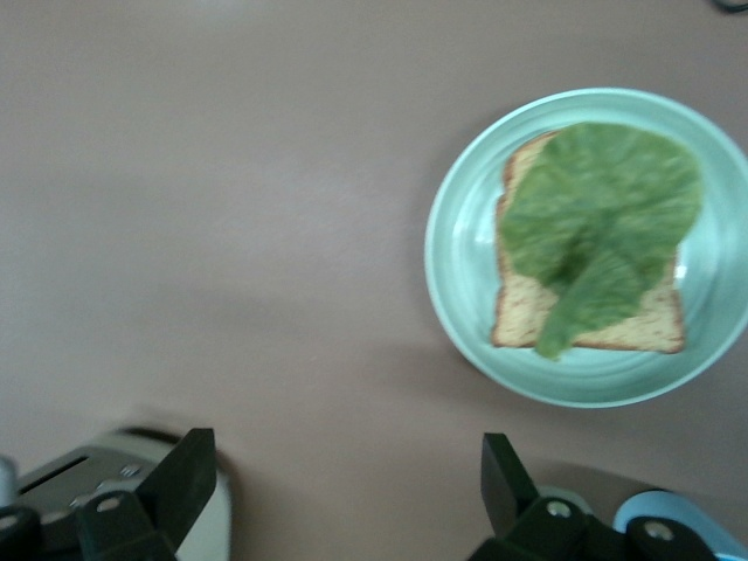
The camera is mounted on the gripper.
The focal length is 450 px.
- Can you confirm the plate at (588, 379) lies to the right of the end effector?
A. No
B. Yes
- B. Yes
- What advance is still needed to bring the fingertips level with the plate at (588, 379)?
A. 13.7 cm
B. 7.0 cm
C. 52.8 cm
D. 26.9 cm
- A. 13.7 cm
